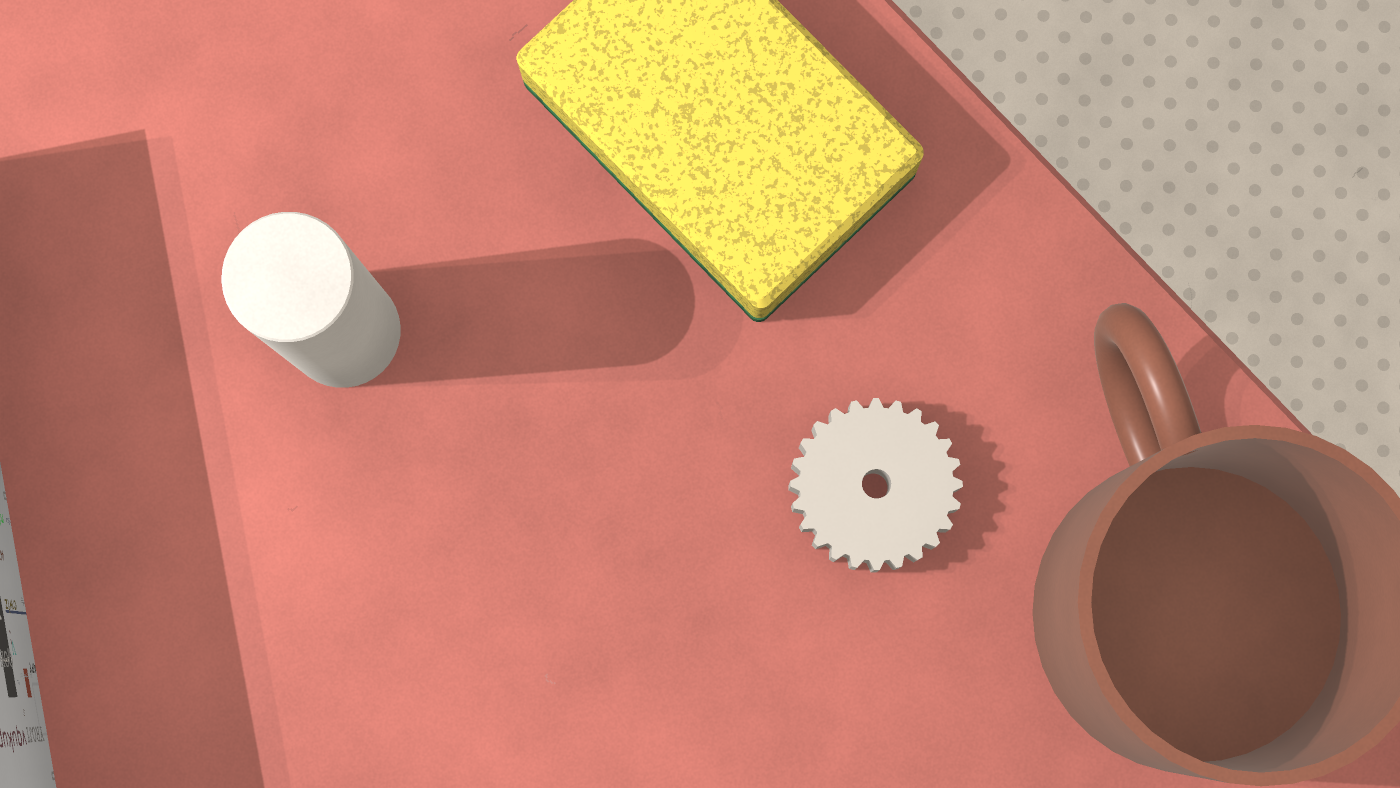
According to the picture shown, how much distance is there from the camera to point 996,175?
643 mm

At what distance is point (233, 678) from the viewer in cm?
62.9

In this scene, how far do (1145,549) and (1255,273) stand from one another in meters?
0.70

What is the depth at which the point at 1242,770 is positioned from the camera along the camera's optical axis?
21.78 inches

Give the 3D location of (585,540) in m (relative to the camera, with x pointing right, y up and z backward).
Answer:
(-0.029, -0.037, -0.633)

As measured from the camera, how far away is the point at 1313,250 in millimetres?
1299

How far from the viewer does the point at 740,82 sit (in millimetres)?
619

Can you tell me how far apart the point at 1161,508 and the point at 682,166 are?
14.8 centimetres

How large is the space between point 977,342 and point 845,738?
10.6 cm

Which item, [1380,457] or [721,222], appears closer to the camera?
[721,222]

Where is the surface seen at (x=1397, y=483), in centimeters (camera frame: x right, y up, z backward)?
(36.0, -4.6, -128.5)

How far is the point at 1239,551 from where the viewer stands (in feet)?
2.06

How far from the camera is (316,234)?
1.821 feet

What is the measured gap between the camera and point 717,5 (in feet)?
2.04

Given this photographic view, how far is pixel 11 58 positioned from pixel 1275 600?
35.3 cm

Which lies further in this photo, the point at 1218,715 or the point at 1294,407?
the point at 1294,407
